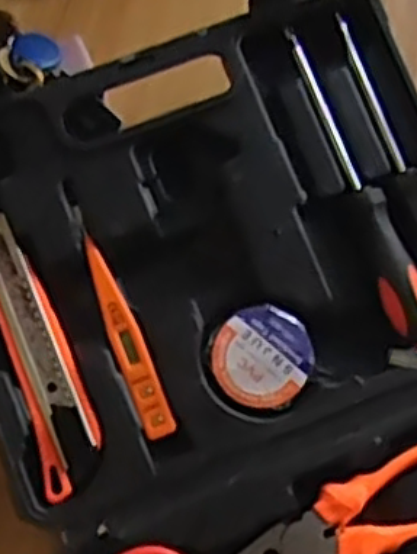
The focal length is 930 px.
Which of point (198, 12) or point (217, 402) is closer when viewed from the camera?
point (217, 402)

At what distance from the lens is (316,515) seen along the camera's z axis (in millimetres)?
461

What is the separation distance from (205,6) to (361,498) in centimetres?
31.6

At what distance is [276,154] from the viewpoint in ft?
1.616

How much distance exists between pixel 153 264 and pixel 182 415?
7.9 centimetres

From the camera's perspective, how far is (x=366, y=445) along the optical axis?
46.5 cm

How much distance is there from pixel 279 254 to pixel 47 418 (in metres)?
0.146

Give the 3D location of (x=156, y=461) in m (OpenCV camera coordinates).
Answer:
(-0.026, 0.092, 0.459)

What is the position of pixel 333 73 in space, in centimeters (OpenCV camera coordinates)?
(6.7, -11.1, 50.7)

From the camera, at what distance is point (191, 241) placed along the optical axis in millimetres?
485

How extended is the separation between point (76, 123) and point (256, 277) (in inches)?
5.05

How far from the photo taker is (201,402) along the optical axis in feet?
1.537

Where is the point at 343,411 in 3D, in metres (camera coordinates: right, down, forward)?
(0.067, 0.067, 0.468)

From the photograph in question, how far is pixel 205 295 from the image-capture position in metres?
0.480

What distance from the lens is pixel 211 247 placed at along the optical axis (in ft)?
1.591

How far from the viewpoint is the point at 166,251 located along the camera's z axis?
0.483 meters

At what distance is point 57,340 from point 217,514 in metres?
0.118

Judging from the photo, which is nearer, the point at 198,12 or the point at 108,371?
the point at 108,371

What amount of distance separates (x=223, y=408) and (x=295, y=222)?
0.104 m

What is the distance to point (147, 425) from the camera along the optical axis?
46.3cm
